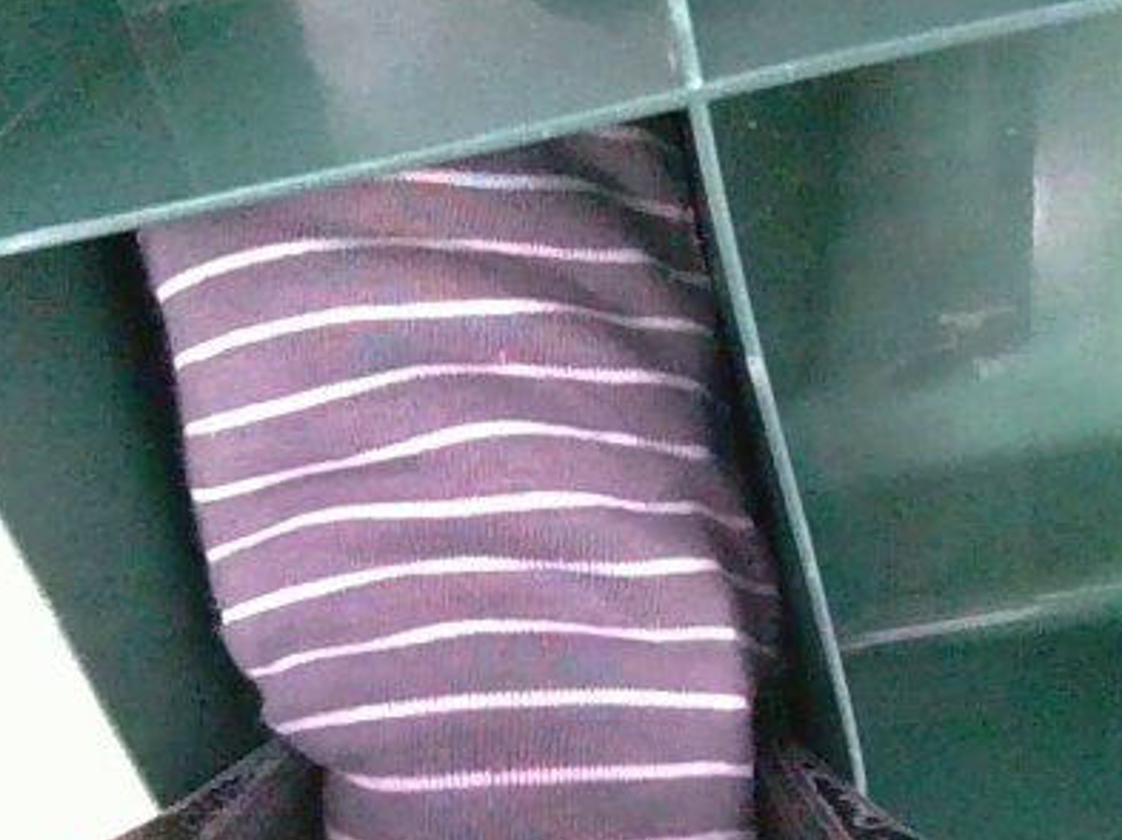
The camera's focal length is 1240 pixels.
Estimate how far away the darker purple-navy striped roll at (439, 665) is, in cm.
12.5
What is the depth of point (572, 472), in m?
0.119
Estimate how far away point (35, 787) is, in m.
0.139
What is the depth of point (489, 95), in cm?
9.6
